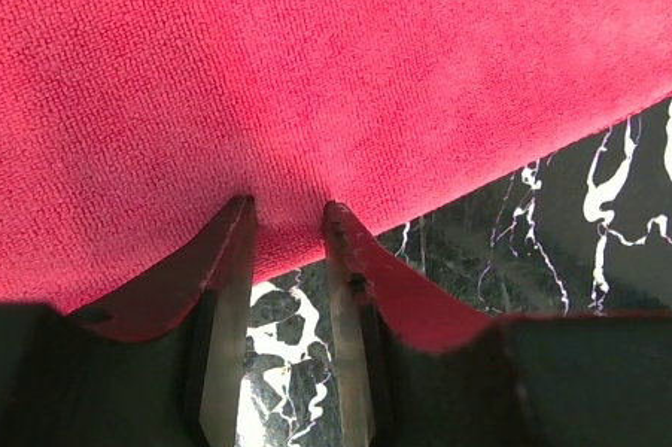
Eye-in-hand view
Give the lateral move that would center the gripper on the red cloth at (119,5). (Unit: centimetres) Format: JSON Count right as positive.
Answer: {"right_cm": -4}
How much distance separates the camera from the red cloth (centimetres)? Format: JSON
Answer: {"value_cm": 13}
